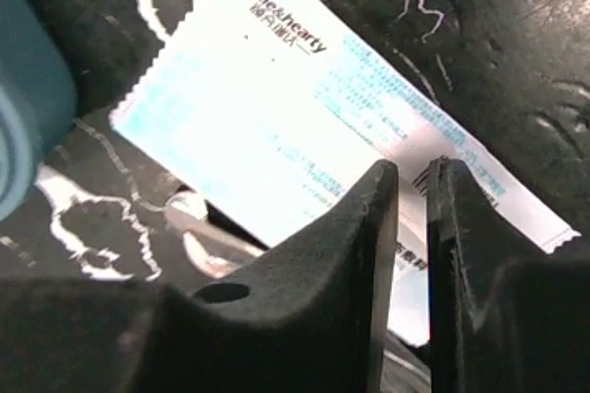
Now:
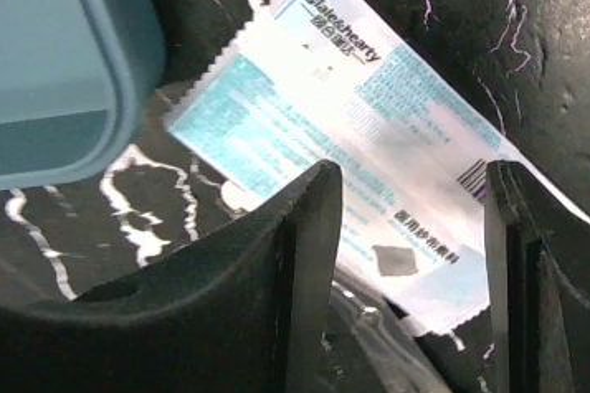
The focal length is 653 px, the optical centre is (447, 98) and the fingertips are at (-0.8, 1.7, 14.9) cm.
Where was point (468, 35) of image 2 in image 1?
[371, 5]
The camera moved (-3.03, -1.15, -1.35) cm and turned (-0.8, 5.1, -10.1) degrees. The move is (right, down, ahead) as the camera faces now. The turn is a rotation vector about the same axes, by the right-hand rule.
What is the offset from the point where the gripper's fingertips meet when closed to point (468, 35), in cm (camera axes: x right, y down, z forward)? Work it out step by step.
Match in image 1: (371, 5)
Lens distortion: small
With the camera's turn undone = (371, 5) rotated by (0.8, -5.1, 10.1) degrees = (330, -23)
Disparity in x = 330 − 468 = -138 px
Pixels from centre = 330 − 447 = -117 px
Depth = (focal length × move right − pixels from centre × move ahead) / disparity = (653 × (-3.03) − (-117) × (-1.35)) / (-138) = (-1978.59 − 157.95) / (-138) = -2136.54 / (-138) = 15.5 cm
Right of the camera = (x − centre x) × depth / focal length = (468 − 447) × 15.5 / 653 = 0.5 cm
Down from the camera = (y − centre y) × depth / focal length = (35 − 98) × 15.5 / 653 = -1.5 cm
Offset = (right, down, depth) − fingertips = (0.5, -1.5, 15.5) − (-0.8, 1.7, 14.9) = (1.3, -3.2, 0.6) cm
Between the fingers? no
